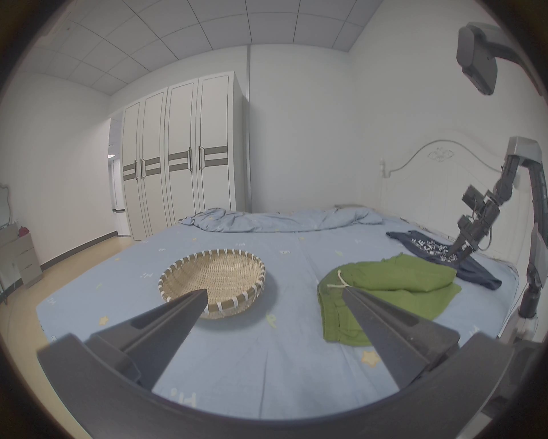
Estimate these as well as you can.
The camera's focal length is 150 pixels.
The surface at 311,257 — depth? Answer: 0.573 metres.
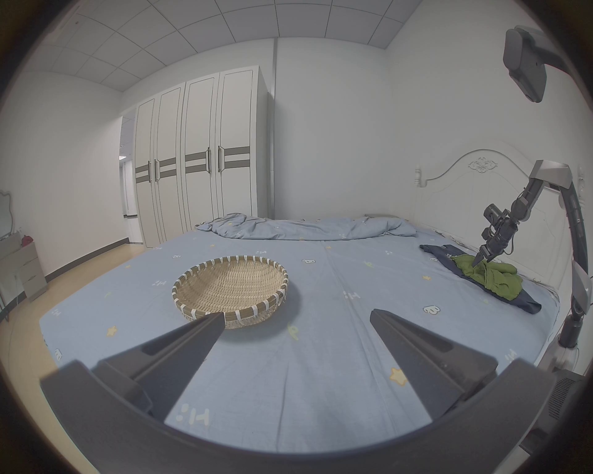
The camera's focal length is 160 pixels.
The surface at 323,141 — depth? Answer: 1.675 metres.
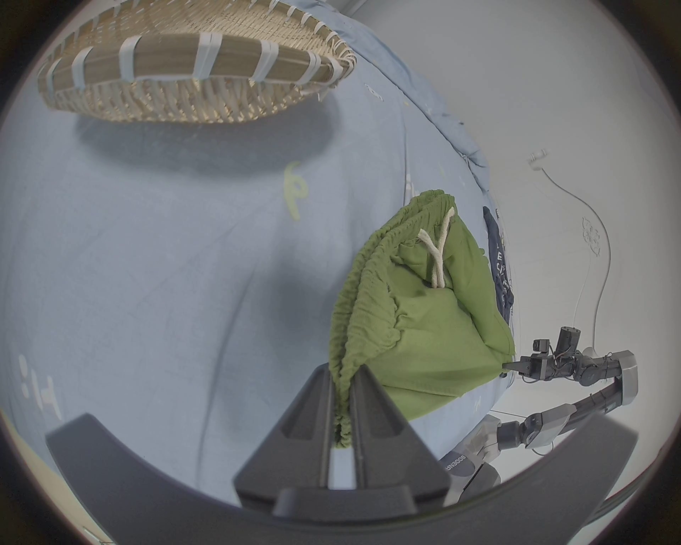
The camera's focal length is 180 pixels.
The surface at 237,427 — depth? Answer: 0.076 metres.
